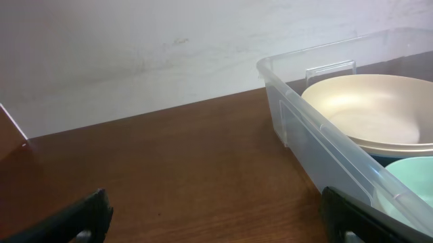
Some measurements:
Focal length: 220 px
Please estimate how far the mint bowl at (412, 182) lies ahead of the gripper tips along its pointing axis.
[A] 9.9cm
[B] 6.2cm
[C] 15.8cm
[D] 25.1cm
[A] 9.9cm
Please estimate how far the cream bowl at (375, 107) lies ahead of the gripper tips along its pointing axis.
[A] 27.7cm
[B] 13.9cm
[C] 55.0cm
[A] 27.7cm
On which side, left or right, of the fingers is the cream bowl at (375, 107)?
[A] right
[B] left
[A] right
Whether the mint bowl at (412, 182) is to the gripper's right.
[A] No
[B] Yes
[B] Yes
